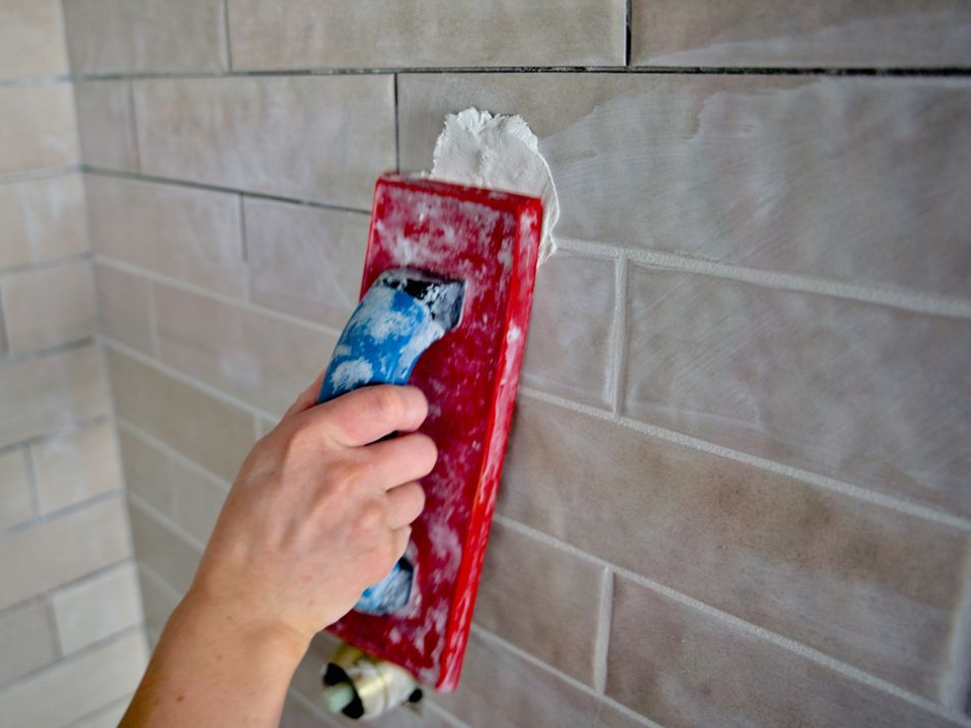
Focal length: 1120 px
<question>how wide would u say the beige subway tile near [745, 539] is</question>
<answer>The beige subway tile near [745, 539] has a width of 6.7 centimeters.</answer>
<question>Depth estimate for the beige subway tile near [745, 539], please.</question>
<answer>From the lens, the beige subway tile near [745, 539] is about 52.6 centimeters away.</answer>
